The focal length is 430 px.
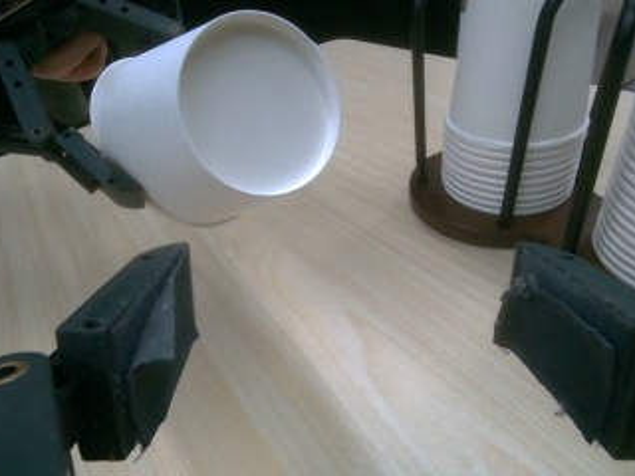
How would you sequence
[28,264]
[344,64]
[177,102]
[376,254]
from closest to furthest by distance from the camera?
[177,102] → [376,254] → [28,264] → [344,64]

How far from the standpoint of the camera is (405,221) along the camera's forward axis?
272mm

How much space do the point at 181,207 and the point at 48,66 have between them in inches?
4.73

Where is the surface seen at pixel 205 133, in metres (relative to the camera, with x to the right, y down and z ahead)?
(-0.032, -0.030, 0.124)

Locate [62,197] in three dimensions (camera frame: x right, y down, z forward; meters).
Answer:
(-0.223, -0.036, 0.371)

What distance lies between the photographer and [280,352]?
0.684ft

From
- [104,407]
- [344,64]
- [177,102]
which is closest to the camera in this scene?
[104,407]

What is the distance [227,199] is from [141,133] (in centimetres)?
3.8

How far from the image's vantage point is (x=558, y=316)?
79 millimetres

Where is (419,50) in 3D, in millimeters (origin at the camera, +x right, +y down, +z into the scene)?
(55, -100, 231)

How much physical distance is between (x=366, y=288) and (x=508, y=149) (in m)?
0.10

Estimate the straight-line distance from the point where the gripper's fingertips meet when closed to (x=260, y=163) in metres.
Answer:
0.04

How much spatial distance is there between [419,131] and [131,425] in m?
0.23

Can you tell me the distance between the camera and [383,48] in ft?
1.83

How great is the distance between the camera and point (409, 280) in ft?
0.76

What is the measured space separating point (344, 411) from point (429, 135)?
247mm

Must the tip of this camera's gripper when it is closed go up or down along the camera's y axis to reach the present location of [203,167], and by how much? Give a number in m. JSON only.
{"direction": "up", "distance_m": 0.029}

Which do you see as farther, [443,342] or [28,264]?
[28,264]

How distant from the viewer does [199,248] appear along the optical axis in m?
0.28

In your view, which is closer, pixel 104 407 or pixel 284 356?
pixel 104 407

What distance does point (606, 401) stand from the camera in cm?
6.9

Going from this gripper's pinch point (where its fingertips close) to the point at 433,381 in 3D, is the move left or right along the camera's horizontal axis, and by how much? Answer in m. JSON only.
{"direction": "right", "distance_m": 0.042}

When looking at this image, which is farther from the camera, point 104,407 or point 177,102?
point 177,102

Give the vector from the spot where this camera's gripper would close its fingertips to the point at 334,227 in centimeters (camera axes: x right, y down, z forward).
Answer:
(0.4, -1.6, 16.7)

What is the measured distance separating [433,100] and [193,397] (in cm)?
33.7

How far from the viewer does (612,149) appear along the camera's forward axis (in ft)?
0.98

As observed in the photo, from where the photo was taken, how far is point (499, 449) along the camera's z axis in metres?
0.16
